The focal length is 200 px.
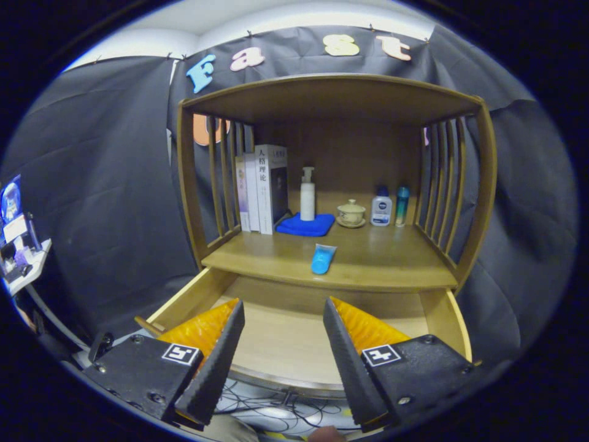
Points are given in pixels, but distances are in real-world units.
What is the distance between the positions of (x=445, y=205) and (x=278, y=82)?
44.6cm

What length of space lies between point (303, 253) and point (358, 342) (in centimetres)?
34.6

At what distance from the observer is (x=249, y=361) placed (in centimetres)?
24.7

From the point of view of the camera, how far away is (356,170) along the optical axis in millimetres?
568

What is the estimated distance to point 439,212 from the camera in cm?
38.9

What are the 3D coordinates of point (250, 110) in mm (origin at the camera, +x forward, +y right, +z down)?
(396, -103, -307)

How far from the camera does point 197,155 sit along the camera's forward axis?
1020 millimetres

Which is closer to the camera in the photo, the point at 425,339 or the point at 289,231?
the point at 425,339

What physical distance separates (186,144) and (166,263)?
3.466 feet

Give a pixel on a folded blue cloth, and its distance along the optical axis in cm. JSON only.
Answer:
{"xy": [307, 225], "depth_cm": 54.3}

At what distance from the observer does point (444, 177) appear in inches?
13.81

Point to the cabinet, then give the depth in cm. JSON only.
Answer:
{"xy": [338, 101], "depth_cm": 34.1}

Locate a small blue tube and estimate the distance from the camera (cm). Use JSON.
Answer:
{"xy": [322, 258], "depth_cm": 35.3}

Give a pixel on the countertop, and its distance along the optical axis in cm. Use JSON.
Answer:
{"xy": [381, 263], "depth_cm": 36.5}

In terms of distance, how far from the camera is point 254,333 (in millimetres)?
320

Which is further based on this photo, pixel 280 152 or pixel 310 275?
pixel 280 152

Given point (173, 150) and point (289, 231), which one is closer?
point (289, 231)

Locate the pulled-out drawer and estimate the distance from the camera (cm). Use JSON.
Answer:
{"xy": [292, 343], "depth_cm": 29.8}

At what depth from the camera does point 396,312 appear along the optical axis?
0.350m

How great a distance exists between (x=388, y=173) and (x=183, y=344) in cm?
63.4

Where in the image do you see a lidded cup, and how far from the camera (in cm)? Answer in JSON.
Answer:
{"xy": [350, 213], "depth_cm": 54.2}

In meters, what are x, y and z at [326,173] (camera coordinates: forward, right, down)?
(0.596, 0.101, -0.170)

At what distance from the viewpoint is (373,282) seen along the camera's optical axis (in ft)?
1.001
